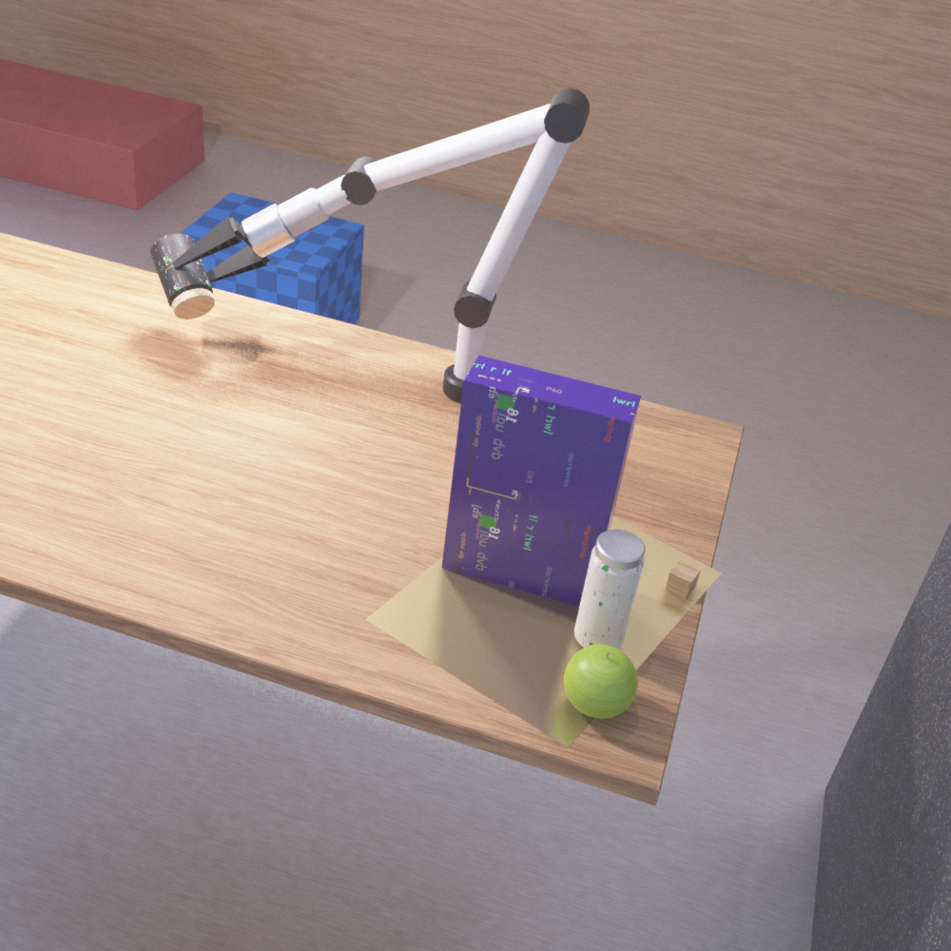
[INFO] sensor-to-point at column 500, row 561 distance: 1.43 meters.
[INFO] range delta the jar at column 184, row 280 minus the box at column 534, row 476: 0.38 meters.
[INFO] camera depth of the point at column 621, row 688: 1.26 meters.
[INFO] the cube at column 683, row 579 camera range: 1.45 meters.
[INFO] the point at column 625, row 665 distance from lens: 1.27 meters.
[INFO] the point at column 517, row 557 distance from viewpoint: 1.42 meters.
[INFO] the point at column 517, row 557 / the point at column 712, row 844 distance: 0.94 meters.
